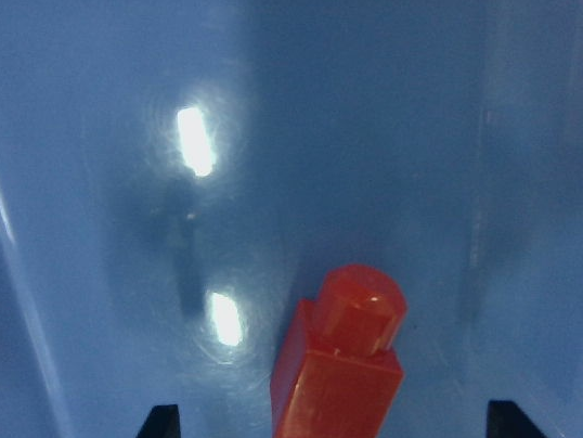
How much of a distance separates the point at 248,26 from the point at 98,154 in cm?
5.8

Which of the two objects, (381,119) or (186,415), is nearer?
(381,119)

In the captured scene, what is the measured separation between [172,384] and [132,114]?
97 mm

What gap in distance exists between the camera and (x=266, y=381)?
0.183m

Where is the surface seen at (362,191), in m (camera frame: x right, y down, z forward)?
(0.022, -0.009, 0.160)

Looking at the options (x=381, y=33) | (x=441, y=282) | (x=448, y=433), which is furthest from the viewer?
(x=448, y=433)

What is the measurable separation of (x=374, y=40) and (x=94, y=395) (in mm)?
152

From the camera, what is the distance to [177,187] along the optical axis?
15.5cm

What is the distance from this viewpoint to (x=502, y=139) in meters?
0.156

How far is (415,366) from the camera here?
0.607ft

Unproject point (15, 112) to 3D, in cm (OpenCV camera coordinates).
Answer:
(-7.9, -3.0, 14.4)

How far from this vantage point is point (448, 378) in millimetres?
187

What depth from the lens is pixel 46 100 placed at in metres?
0.143

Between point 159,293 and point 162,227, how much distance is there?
0.024m

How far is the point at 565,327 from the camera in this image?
0.182m

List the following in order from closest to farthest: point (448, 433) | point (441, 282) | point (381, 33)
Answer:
point (381, 33) → point (441, 282) → point (448, 433)

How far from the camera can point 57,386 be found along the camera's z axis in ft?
0.580

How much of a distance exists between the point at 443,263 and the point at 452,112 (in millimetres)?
51

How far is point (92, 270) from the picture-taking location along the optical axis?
163mm

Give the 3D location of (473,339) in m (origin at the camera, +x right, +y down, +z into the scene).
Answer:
(0.066, 0.044, 0.182)

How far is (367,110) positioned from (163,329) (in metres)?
0.099

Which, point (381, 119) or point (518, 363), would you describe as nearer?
point (381, 119)
